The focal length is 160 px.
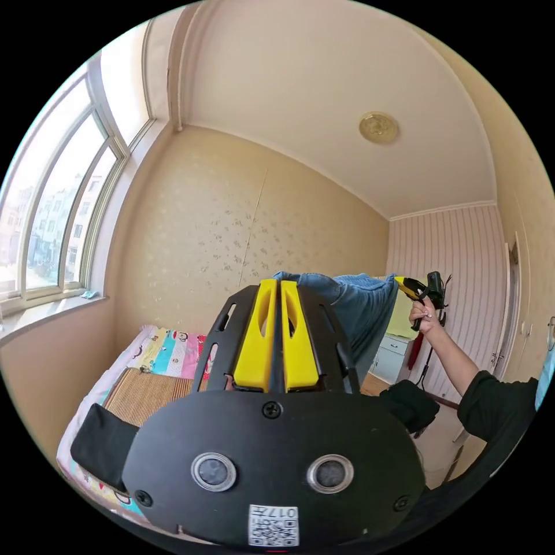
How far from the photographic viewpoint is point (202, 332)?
1537 millimetres
